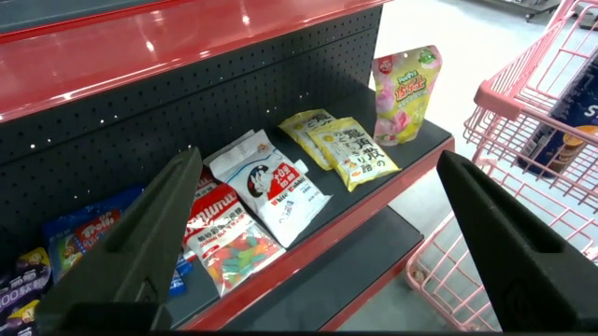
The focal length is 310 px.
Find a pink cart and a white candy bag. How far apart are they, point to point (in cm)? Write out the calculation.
Pink cart: pixel (514, 110), depth: about 47.2 cm
White candy bag: pixel (277, 190), depth: about 56.5 cm
Gap in the image plane: about 39.7 cm
Depth gap = 56.5 - 47.2 = 9.3 cm
Distance = sqrt(gap in the image plane^2 + depth gap^2) = sqrt(39.7^2 + 9.3^2) = 40.8 cm
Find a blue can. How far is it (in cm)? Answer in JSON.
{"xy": [574, 111], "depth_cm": 44.9}
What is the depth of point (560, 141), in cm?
46.9
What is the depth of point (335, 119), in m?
0.77
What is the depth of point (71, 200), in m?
0.53
